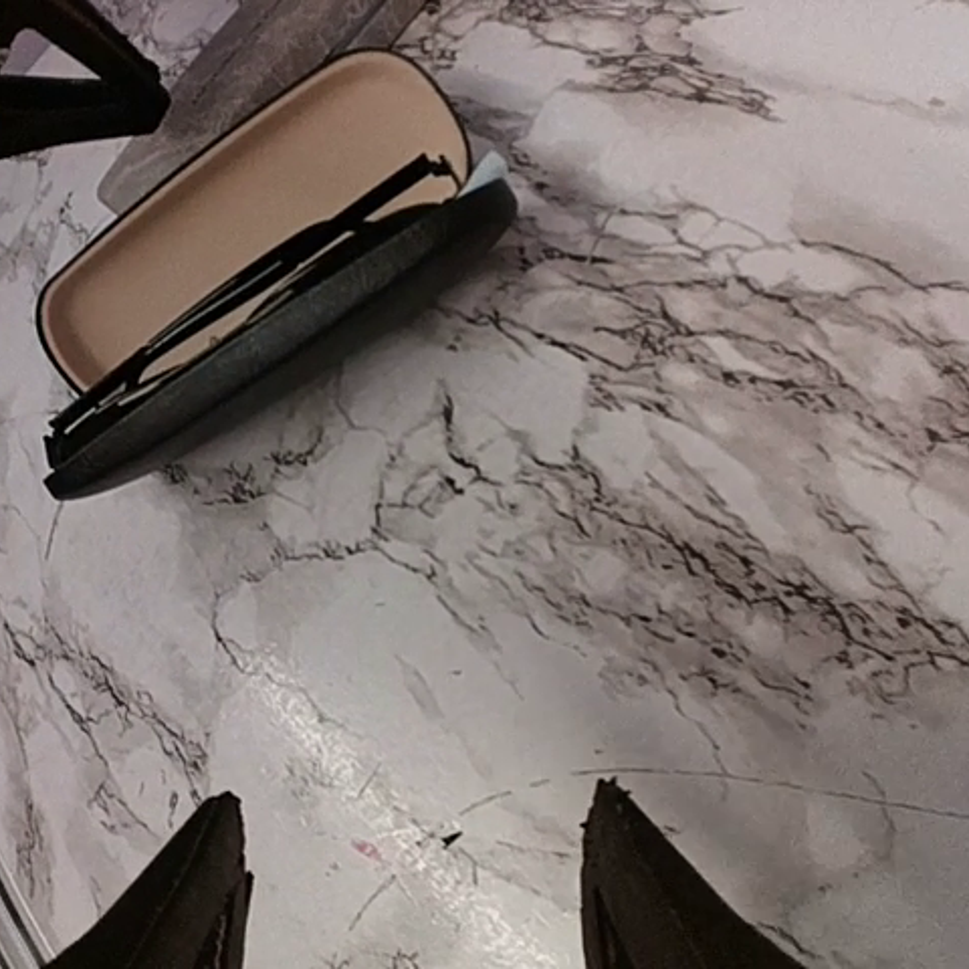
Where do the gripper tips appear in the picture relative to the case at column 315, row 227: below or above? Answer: below
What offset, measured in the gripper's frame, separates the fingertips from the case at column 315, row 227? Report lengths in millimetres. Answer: 24 mm left, 71 mm up, 120 mm forward
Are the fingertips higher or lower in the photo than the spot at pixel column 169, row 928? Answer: higher
